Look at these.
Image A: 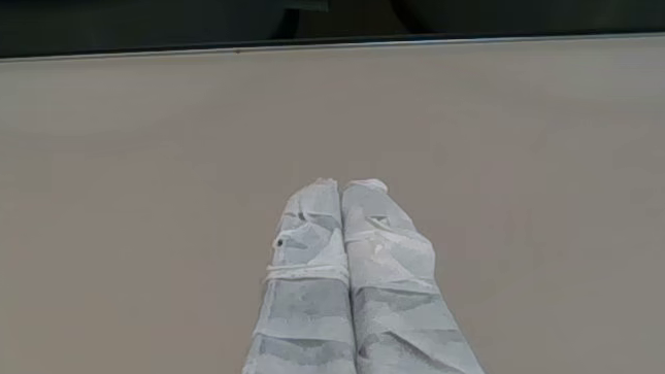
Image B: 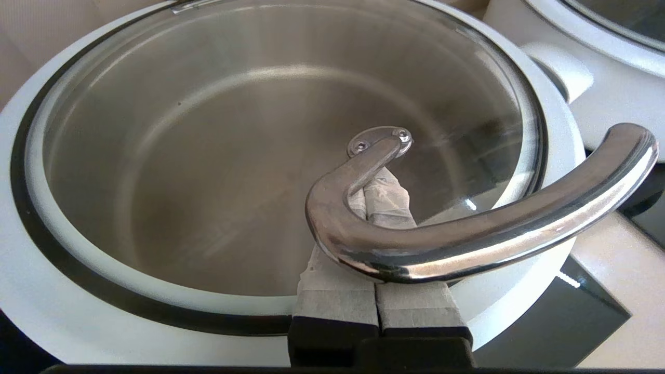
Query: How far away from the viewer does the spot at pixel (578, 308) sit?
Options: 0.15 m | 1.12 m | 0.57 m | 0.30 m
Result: 0.30 m
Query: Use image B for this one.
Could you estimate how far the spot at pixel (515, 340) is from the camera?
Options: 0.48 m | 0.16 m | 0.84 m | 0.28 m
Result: 0.28 m
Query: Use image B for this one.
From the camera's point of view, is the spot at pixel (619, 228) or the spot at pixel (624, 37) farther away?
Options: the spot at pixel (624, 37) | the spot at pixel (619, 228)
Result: the spot at pixel (619, 228)
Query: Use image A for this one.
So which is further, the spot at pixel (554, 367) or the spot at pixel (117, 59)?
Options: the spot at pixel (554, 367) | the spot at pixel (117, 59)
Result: the spot at pixel (117, 59)
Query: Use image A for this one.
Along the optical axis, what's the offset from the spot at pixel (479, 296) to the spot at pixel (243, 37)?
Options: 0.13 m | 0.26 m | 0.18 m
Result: 0.13 m
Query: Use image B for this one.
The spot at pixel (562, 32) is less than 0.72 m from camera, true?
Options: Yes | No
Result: Yes
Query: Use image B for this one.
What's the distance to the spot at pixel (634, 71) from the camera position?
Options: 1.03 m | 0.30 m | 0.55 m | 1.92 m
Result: 0.30 m
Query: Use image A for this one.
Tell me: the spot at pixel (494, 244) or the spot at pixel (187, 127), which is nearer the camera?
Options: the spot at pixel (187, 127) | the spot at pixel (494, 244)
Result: the spot at pixel (494, 244)
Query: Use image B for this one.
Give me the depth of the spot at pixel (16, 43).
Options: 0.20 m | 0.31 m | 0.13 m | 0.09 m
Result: 0.31 m
